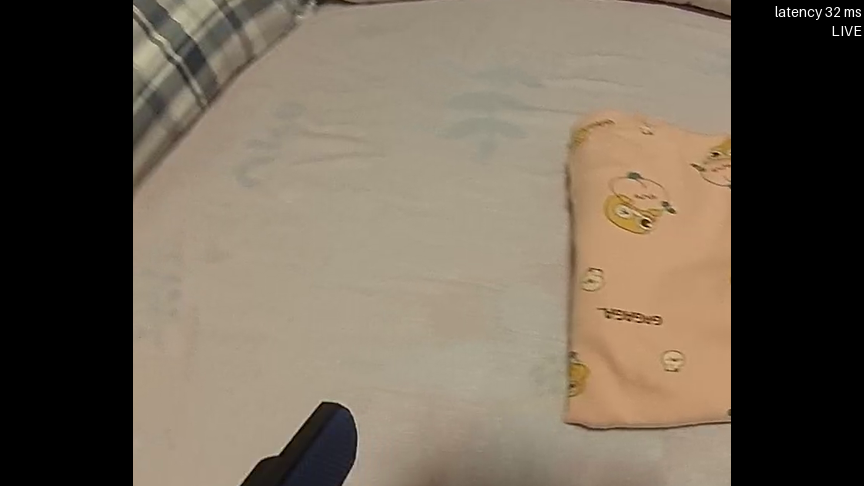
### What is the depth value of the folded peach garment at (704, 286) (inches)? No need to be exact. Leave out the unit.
9

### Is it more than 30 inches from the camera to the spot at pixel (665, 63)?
no

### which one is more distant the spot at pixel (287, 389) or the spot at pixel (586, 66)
spot at pixel (586, 66)

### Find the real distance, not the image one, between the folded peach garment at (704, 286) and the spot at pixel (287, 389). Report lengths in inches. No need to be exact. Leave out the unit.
10

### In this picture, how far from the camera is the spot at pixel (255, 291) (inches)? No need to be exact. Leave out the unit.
12

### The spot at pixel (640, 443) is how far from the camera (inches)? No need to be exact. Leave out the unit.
8

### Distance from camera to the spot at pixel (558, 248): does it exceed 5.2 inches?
yes

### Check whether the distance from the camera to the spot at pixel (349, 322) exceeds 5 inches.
yes

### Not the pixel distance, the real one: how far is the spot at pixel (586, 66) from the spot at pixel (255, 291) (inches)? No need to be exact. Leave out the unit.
13

